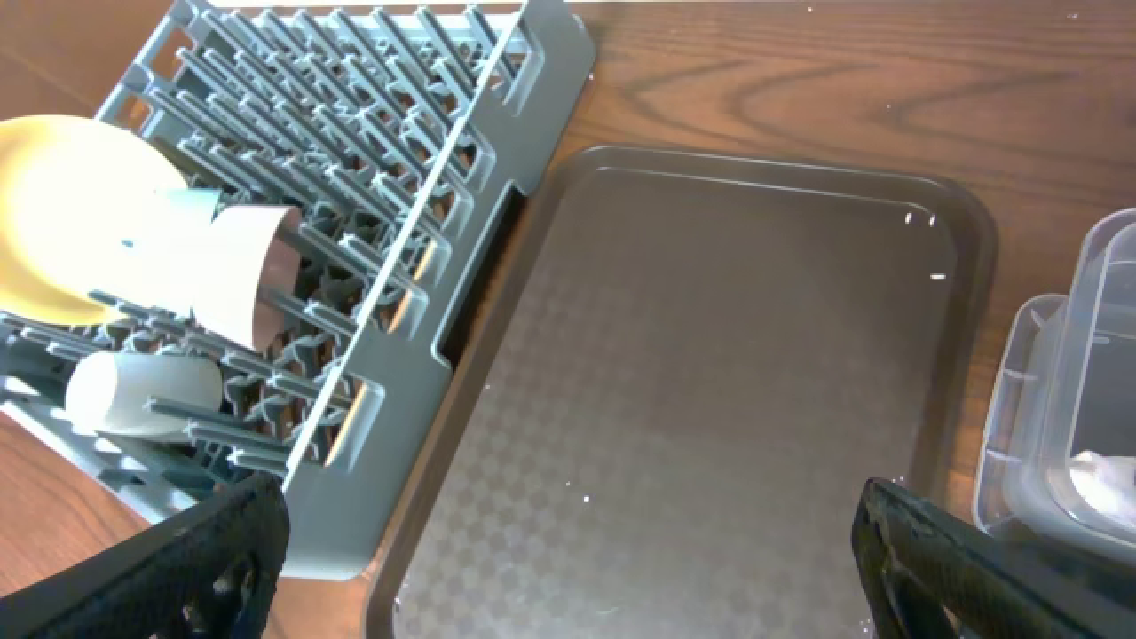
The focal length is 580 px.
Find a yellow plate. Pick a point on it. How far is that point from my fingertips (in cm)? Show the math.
Where the fingertips would meet: pixel (561, 528), depth ≈ 9.5 cm
Yellow plate: pixel (84, 171), depth ≈ 51.3 cm
Ahead = object depth - fingertip depth = 51.3 - 9.5 = 41.8 cm
Right of the fingertips ≈ -43.0 cm
Down from the fingertips ≈ -16.6 cm
Straight-line distance = sqrt(ahead^2 + right^2 + down^2) = sqrt(41.8^2 + (-43.0)^2 + (-16.6)^2) = 62.2 cm
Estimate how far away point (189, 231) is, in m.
0.462
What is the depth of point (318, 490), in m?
0.357
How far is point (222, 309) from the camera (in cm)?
41.1
